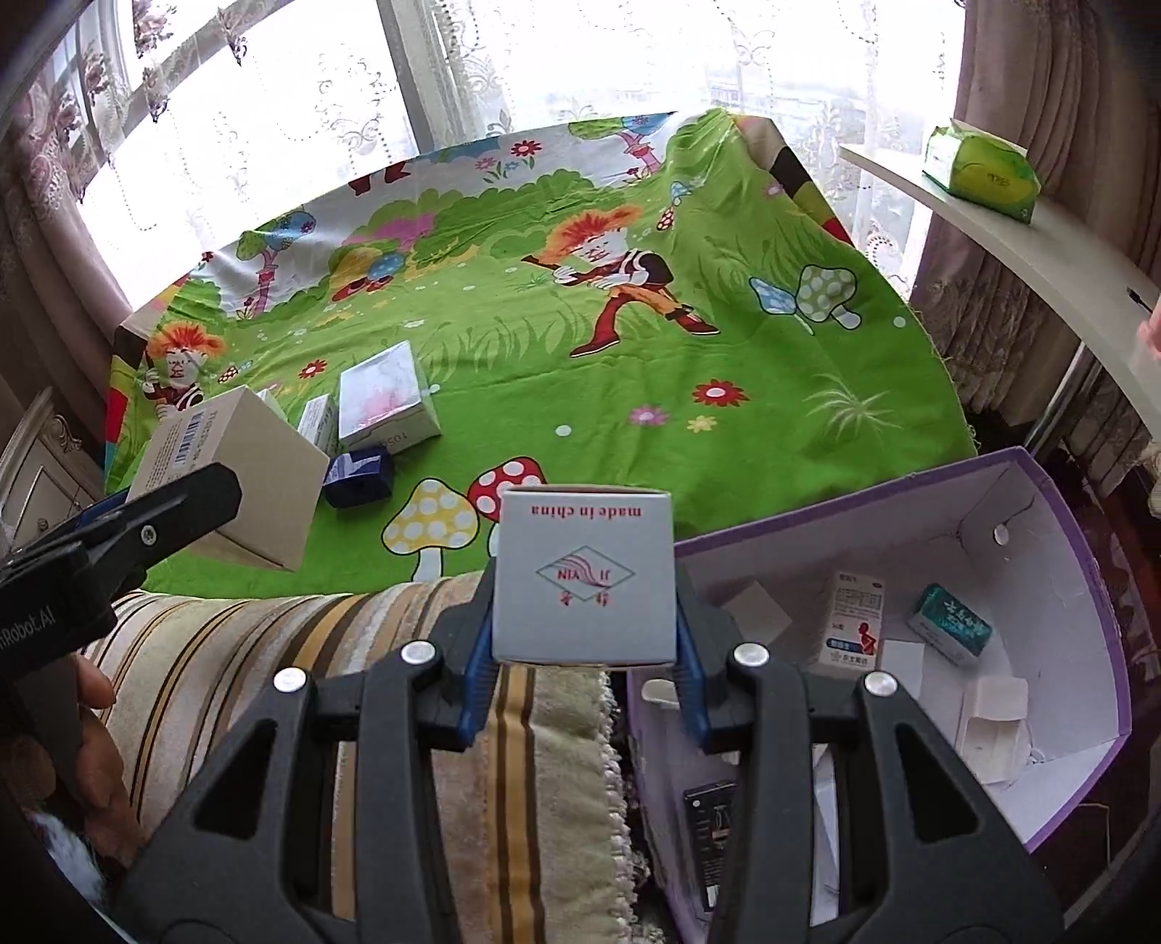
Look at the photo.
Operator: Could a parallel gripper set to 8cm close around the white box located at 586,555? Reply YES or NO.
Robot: YES
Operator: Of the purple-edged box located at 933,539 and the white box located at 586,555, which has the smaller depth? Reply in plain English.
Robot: The white box is nearer the lens.
